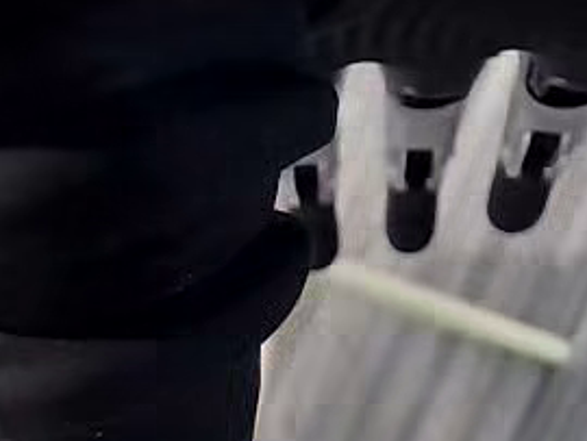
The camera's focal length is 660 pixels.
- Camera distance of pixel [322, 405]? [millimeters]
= 910
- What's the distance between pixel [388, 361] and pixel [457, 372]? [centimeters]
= 11.3
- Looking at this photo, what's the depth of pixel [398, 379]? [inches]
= 32.2
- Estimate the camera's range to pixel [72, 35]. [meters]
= 0.048
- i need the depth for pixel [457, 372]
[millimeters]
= 752
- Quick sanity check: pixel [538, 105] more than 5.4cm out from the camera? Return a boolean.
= true
